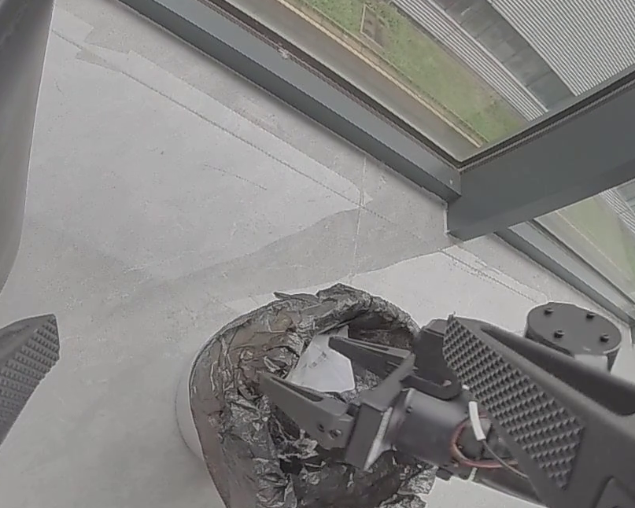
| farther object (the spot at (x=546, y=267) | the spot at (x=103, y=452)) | The spot at (x=546, y=267). |
